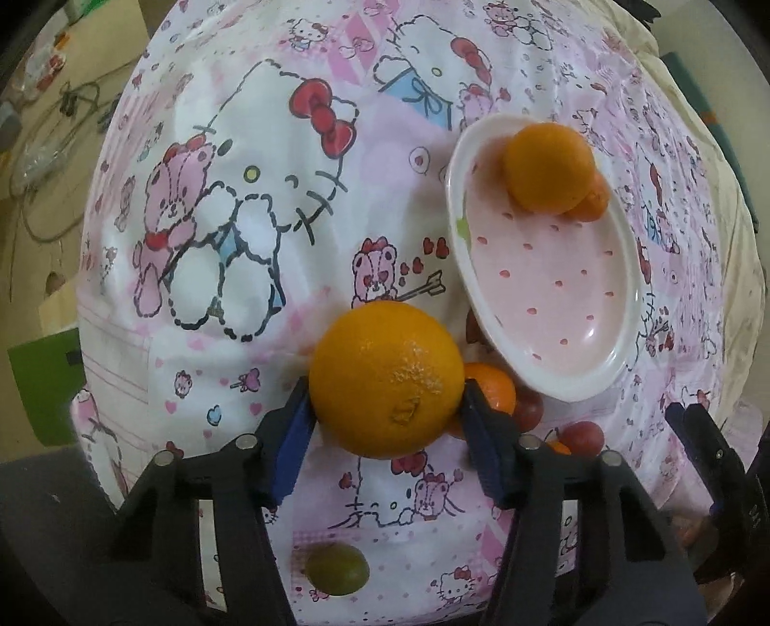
Operator: If the photo were flipped upside down, which of the large orange at [387, 378] or the small mandarin at [595, 202] would end up nearer the bottom edge?
A. the small mandarin B. the large orange
Robot: A.
Operator: Does moving the small mandarin at [595, 202] leftward, as the camera sees it, eat into the gap between it and the large orange at [387, 378]?
A. no B. yes
Robot: B.
Operator: Is a small rightward camera yaw a good way to centre the small mandarin at [595, 202]?
A. yes B. no
Robot: A.
Operator: Suppose the picture is drawn on a screen starting at its top row. Which shows up first, the small mandarin at [595, 202] or the smaller mandarin at [496, 385]?
A. the smaller mandarin B. the small mandarin
Robot: B.
